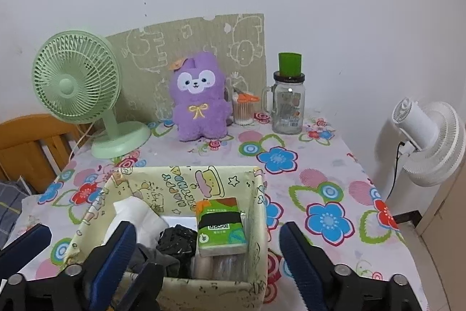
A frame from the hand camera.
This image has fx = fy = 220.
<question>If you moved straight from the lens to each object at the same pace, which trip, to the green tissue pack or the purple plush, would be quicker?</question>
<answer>The green tissue pack</answer>
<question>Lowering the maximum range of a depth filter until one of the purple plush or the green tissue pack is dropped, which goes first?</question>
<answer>The purple plush</answer>
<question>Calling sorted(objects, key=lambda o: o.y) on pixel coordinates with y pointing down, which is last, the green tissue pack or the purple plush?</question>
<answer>The green tissue pack</answer>
